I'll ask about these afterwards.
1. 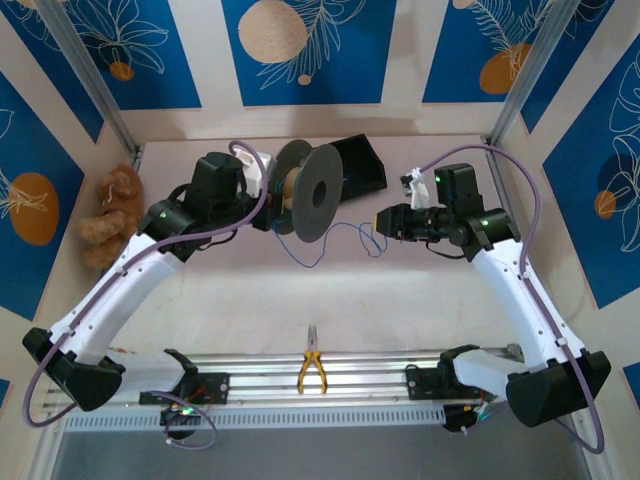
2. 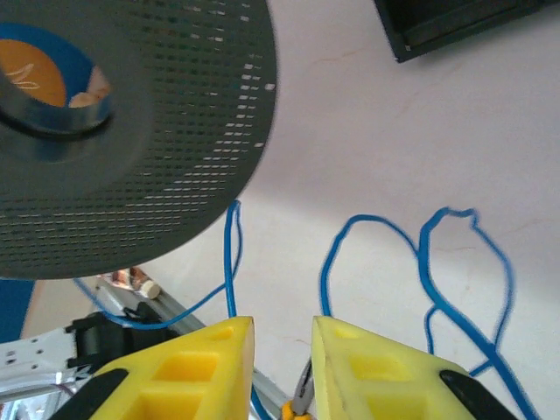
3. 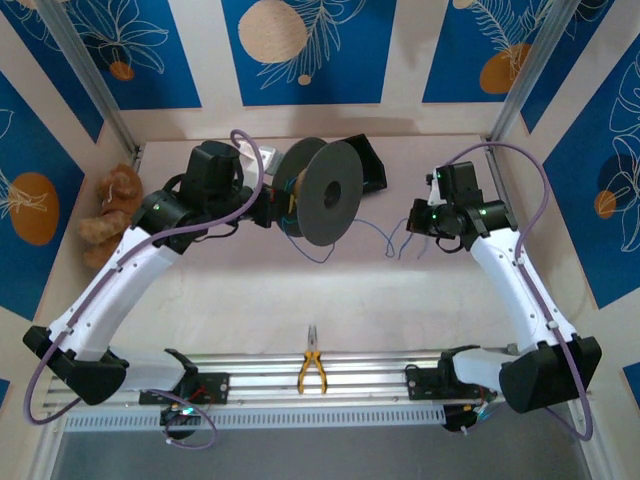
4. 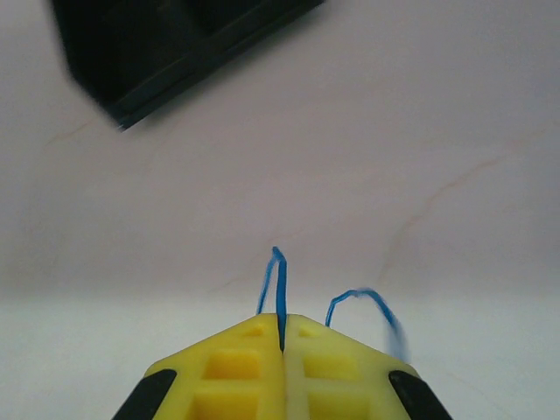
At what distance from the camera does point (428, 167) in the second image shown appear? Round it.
Point (428, 167) in the second image shown sits about 13 inches away.

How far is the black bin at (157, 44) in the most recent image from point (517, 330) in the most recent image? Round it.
They're about 17 inches apart.

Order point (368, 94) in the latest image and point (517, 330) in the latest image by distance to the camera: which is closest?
The nearer one is point (517, 330) in the latest image.

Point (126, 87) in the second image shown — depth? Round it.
Approximately 5 inches.

